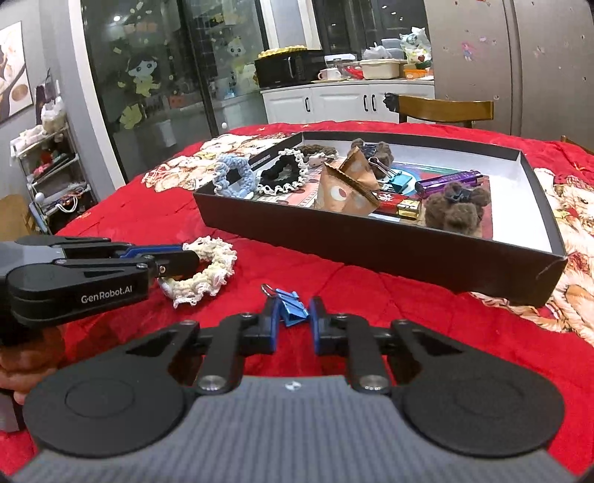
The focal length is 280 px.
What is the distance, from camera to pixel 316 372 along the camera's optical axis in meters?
0.133

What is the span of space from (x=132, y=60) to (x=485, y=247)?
1920 millimetres

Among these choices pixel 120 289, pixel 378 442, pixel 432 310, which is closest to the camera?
pixel 378 442

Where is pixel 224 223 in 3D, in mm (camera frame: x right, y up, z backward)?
(-69, 13, -266)

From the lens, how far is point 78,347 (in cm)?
15.7

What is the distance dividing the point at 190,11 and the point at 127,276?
2.196m

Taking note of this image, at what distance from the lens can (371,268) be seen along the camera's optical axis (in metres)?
0.191

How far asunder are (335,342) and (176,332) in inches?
2.15

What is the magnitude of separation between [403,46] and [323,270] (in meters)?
2.009

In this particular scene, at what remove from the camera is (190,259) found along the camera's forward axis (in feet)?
0.673

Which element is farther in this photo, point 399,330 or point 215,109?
point 215,109

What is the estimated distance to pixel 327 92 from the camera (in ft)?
5.758

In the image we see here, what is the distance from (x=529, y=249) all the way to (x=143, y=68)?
1957 mm

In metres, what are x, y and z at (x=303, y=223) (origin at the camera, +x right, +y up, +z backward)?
(0.007, 0.010, -0.204)

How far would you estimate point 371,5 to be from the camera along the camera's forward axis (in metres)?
1.557

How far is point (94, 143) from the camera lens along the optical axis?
1157 millimetres

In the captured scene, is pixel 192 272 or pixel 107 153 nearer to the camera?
pixel 192 272

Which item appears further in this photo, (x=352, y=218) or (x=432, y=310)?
(x=352, y=218)

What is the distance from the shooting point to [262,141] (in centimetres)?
56.1

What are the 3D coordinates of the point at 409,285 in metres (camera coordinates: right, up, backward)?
(0.077, -0.033, -0.172)

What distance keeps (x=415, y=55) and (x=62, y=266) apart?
204.4 centimetres

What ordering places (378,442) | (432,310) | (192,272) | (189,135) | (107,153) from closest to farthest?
(378,442)
(432,310)
(192,272)
(107,153)
(189,135)

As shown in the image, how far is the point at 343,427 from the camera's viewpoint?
43 millimetres
